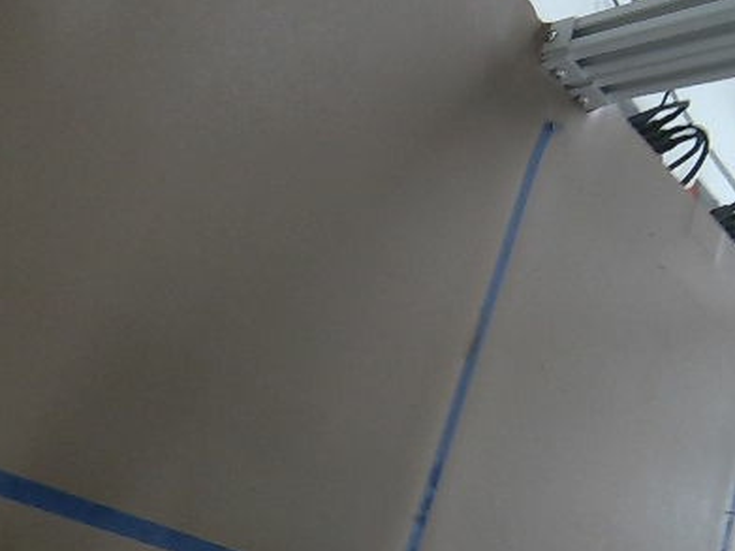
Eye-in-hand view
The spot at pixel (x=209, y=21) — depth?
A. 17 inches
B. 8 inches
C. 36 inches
A. 17 inches
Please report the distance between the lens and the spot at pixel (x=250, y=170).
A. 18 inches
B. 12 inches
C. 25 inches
A. 18 inches
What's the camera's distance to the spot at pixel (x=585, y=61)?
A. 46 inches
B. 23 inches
B. 23 inches
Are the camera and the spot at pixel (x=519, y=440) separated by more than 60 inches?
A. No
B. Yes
A. No
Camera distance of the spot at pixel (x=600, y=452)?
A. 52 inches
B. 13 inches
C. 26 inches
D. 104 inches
C. 26 inches
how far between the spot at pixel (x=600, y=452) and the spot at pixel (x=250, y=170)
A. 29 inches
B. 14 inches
B. 14 inches
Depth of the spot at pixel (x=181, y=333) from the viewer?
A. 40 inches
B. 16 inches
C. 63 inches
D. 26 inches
B. 16 inches
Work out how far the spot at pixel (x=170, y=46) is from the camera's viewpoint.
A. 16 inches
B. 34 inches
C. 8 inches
A. 16 inches
